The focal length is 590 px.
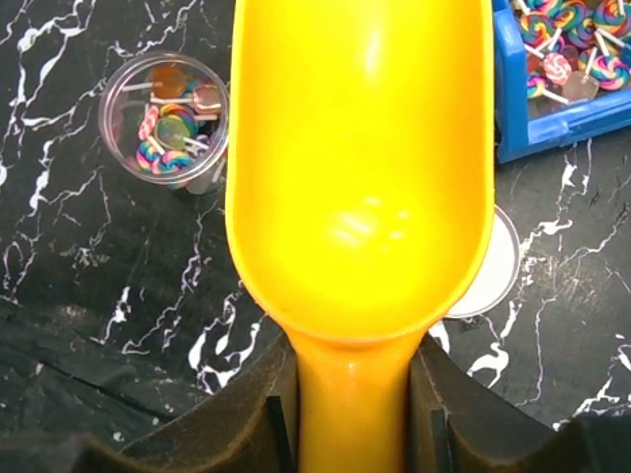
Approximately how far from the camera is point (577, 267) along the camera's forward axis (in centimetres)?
38.5

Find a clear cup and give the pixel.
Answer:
[167,119]

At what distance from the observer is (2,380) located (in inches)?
17.42

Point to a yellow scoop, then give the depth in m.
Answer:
[363, 138], 0.146 m

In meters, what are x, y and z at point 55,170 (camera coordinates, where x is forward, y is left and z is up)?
(0.453, 0.191, 0.049)

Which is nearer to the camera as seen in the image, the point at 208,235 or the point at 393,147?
the point at 393,147

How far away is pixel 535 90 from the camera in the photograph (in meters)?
0.368

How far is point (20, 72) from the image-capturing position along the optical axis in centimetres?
46.8

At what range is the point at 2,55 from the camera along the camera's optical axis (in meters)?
0.472

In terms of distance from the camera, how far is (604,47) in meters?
0.370

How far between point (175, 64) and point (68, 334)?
21.0 centimetres

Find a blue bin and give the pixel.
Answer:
(588, 117)

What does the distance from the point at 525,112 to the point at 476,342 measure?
15.7 cm

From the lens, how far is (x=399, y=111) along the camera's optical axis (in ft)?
0.473

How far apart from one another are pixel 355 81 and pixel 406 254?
0.148ft

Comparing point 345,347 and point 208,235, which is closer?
point 345,347

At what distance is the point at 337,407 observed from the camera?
0.374ft

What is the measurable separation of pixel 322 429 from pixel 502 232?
30.8 centimetres

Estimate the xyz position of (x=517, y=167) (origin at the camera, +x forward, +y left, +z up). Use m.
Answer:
(0.401, -0.141, 0.048)
